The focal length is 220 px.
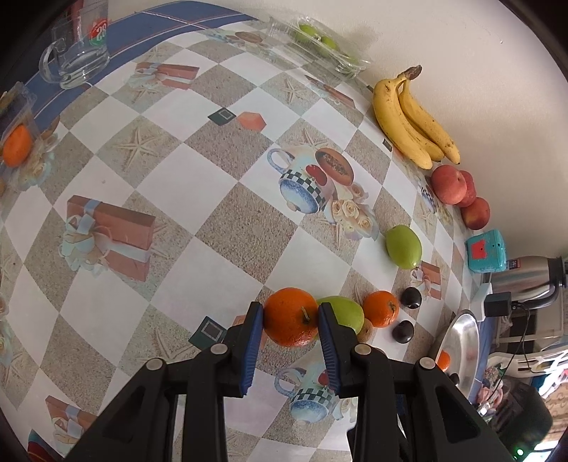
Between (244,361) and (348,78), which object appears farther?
(348,78)

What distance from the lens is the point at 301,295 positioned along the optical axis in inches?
4.78

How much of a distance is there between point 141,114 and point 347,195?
236 mm

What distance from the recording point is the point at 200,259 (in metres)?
0.153

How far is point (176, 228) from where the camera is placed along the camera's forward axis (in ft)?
0.491

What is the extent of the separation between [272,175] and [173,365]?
17.2cm

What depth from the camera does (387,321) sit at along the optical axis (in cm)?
17.9

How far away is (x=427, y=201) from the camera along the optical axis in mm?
298

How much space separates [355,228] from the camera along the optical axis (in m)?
0.221

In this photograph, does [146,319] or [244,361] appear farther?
[146,319]

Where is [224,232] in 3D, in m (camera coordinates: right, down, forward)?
(-0.049, -0.014, 0.165)

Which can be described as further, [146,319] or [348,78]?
[348,78]

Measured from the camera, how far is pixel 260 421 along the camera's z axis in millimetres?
141

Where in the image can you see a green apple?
(343, 313)

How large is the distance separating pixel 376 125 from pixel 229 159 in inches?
10.15

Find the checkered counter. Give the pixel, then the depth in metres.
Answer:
[220, 220], 0.165 metres

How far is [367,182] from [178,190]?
0.681 ft

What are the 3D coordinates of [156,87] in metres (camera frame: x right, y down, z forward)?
(-0.145, -0.180, 0.157)

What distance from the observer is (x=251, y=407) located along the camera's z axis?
142 millimetres
